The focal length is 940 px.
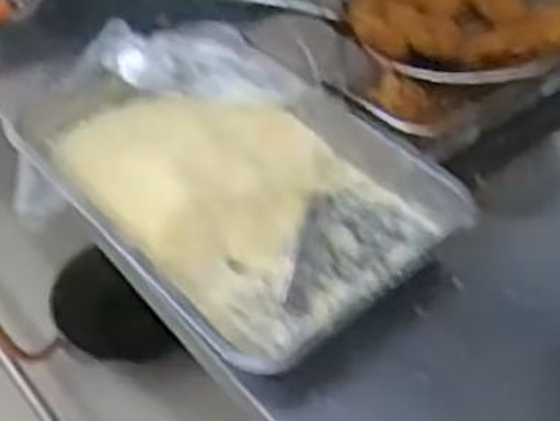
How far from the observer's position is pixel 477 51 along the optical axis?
3.449 feet

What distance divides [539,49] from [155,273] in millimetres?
498

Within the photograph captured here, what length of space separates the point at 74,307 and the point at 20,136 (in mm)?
883

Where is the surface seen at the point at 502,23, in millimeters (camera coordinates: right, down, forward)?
(246, -207, 1059)

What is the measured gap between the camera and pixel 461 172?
94.9cm

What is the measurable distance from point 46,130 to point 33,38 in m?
0.259

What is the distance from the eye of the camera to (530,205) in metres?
1.122

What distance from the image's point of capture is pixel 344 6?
105.4 cm

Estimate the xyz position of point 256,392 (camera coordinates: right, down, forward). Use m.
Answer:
(-0.020, 0.152, 0.780)

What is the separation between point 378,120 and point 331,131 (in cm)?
4.7

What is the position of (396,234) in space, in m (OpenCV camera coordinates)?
(0.107, 0.022, 0.882)

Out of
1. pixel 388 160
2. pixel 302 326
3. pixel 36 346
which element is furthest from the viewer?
pixel 36 346

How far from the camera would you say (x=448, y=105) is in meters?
0.960

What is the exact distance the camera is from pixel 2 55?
113.8cm

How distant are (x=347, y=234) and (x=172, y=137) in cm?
20.5

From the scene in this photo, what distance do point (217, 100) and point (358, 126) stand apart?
168 millimetres

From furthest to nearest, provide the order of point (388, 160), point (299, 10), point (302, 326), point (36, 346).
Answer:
point (36, 346) → point (299, 10) → point (388, 160) → point (302, 326)

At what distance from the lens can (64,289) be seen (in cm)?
177.1

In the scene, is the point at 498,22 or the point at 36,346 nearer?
the point at 498,22

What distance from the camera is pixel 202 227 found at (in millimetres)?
880

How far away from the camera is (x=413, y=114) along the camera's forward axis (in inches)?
38.15

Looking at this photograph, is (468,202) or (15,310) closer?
(468,202)

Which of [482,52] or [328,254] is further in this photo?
[482,52]
